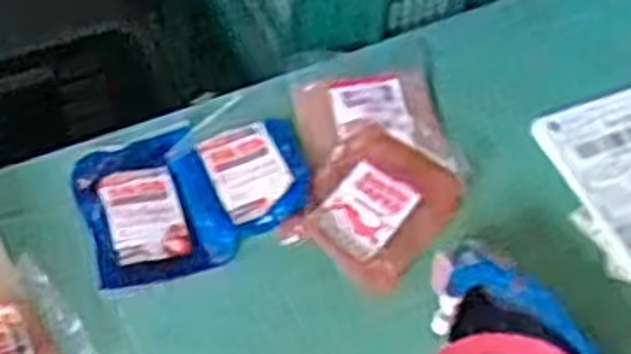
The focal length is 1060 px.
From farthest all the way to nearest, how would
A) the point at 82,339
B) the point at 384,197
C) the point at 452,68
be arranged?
the point at 452,68
the point at 384,197
the point at 82,339

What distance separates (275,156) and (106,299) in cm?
15.6

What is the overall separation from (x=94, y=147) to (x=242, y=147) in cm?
11.2

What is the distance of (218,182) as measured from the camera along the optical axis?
734 millimetres

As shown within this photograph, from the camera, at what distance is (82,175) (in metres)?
0.740

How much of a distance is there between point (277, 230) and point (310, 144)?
0.079 meters

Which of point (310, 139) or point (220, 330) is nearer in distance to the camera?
point (220, 330)

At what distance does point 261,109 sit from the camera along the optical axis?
77.6cm

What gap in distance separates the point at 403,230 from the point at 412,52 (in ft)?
0.526

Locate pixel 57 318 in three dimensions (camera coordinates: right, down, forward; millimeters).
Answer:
(-167, 92, 671)

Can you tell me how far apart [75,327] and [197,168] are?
145mm

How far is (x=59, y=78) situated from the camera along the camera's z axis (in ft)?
4.615

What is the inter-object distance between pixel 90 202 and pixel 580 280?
328 mm

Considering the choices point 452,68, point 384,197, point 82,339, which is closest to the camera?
point 82,339

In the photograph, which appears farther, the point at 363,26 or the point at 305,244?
the point at 363,26

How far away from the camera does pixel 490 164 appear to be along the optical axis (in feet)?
2.540

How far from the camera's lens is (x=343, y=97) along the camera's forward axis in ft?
2.598

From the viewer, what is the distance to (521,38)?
84.0 centimetres

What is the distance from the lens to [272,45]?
3.090 ft

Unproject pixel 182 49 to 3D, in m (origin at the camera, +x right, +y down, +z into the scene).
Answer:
(-0.152, -0.147, 1.209)

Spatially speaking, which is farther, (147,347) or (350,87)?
(350,87)

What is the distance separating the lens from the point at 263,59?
970 mm

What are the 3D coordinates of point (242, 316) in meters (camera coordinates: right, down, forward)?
(-0.048, 0.092, 0.694)
